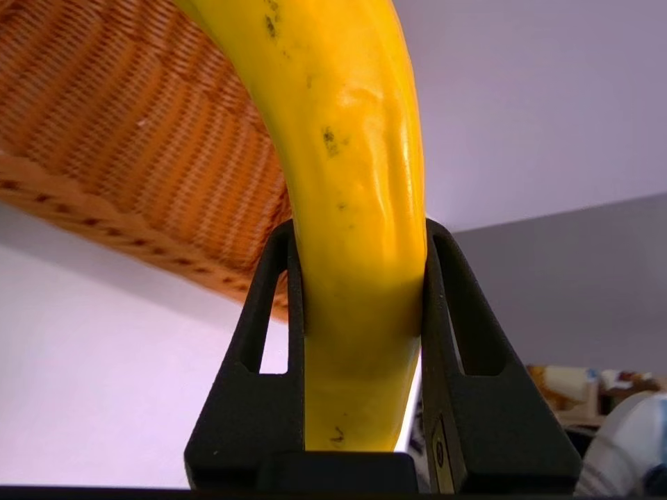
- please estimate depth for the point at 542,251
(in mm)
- 589 mm
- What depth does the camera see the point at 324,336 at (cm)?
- 10.8 cm
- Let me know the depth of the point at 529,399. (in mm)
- 72 mm
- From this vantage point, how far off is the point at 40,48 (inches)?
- 11.3 in
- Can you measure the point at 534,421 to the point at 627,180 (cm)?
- 39.7 cm
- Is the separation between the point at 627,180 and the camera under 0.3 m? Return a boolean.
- false
